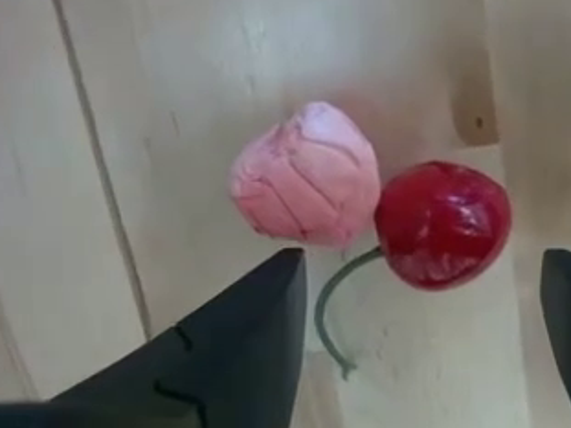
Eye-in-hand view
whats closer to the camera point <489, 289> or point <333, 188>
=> point <333, 188>
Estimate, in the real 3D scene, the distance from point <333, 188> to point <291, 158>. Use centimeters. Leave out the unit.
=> 0.9
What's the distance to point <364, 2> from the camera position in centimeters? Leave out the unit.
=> 11.5
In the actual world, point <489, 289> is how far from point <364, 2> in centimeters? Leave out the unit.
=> 6.6
